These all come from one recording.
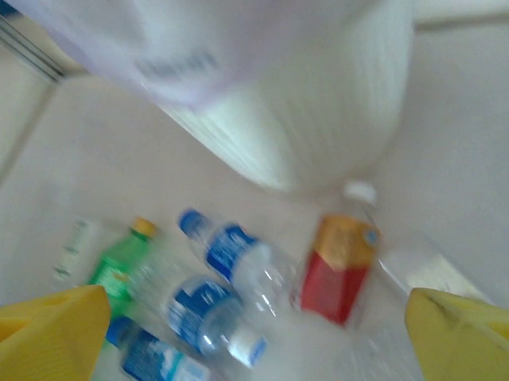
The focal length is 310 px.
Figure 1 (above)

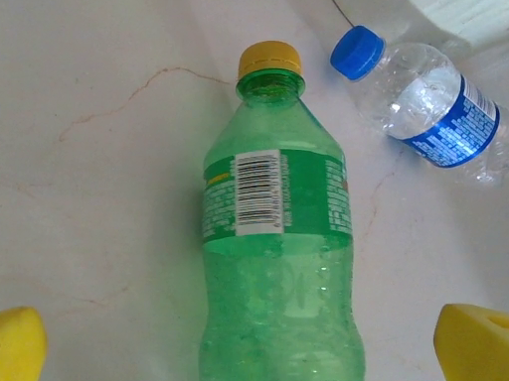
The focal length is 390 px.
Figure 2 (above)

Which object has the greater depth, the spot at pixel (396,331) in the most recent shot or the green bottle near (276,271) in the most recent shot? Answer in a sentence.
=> The spot at pixel (396,331) in the most recent shot lies farther out.
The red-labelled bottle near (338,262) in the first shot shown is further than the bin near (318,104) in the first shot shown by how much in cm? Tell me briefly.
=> 5.7cm behind.
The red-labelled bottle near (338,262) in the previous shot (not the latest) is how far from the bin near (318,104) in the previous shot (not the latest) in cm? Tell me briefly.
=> 13.3cm or so.
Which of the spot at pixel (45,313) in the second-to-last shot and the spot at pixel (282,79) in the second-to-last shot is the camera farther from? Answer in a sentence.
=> The spot at pixel (282,79) in the second-to-last shot is deeper.
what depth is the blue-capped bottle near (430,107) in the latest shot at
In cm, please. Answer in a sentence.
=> It's 24.4cm away.
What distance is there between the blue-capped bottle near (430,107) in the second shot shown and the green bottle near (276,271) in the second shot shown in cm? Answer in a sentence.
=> My estimate is 17.2cm.
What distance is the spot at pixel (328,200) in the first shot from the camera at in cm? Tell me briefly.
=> Somewhere near 34.7cm.
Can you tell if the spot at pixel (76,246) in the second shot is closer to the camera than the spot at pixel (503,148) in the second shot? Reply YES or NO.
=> YES.
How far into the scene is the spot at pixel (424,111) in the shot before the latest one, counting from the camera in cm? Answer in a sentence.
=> That's 34.6cm.
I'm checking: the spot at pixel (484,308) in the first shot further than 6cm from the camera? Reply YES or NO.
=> YES.
